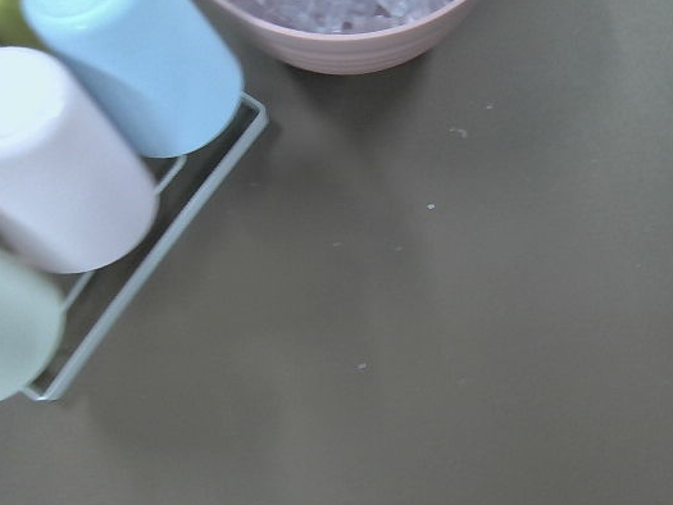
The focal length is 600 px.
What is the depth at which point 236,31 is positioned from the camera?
41.9 centimetres

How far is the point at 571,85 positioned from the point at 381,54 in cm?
14.6

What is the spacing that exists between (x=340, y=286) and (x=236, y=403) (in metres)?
0.09

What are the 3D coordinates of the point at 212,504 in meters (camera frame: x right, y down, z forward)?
(-0.071, 0.145, 0.341)

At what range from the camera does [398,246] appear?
14.69 inches

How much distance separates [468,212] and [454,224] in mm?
12

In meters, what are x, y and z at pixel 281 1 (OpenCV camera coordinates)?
(-0.033, -0.152, 0.366)

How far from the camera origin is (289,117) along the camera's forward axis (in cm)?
40.0

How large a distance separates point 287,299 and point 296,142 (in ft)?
0.34

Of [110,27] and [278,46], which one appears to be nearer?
[110,27]

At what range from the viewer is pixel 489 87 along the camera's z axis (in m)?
0.40

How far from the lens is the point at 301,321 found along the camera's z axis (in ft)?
1.20

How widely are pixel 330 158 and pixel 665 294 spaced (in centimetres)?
22.3

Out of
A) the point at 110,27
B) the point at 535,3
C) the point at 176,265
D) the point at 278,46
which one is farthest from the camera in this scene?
the point at 535,3

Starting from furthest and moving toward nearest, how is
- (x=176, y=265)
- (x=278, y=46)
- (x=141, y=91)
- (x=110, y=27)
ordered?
(x=176, y=265) → (x=278, y=46) → (x=141, y=91) → (x=110, y=27)

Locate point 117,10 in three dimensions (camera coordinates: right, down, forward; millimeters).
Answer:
(-87, -96, 241)

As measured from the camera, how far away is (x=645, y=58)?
1.301ft

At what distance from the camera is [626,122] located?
1.267 ft

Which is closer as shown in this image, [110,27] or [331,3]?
[110,27]

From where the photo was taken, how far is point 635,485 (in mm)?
327

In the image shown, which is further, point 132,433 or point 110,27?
point 132,433

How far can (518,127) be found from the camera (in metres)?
0.39

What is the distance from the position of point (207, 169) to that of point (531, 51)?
9.06 inches
